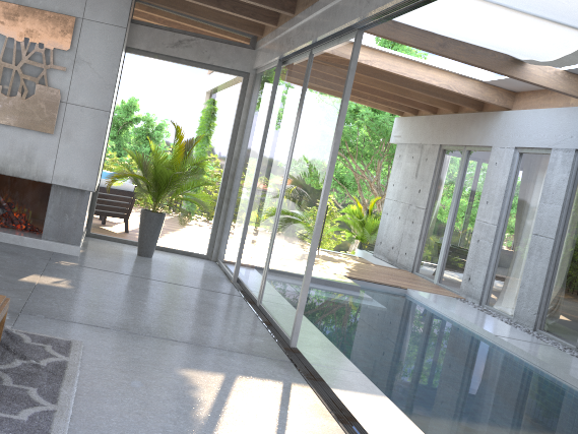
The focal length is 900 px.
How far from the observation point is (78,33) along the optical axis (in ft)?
32.9

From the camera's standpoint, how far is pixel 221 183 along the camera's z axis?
12.6m

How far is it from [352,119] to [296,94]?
1311cm

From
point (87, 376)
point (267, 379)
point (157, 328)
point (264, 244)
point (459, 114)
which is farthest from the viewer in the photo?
point (459, 114)

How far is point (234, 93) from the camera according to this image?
12.6 m

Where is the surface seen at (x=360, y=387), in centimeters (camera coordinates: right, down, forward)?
(52, 127, 680)

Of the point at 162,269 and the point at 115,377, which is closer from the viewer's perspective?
the point at 115,377

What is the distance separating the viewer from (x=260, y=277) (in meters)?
9.68

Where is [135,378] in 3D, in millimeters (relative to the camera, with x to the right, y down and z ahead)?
(-964, 1017, 5609)

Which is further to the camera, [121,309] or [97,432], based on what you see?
[121,309]

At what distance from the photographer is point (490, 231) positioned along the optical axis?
14.4 meters

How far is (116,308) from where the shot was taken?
771cm

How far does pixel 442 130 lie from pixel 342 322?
8.02 meters

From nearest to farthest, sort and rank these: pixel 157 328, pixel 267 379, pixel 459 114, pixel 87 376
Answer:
1. pixel 87 376
2. pixel 267 379
3. pixel 157 328
4. pixel 459 114

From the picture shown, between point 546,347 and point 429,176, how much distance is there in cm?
674

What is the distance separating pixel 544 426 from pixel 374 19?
134 inches

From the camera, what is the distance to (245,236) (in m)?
10.9

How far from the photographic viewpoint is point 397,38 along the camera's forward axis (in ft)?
37.9

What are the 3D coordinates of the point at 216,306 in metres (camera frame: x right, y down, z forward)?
(-0.72, 0.89, 8.96)

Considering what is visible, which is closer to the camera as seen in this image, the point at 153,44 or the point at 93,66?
the point at 93,66

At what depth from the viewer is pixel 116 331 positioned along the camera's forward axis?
6802 mm

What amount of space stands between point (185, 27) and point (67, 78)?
275 cm

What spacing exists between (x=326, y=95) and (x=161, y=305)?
2468mm
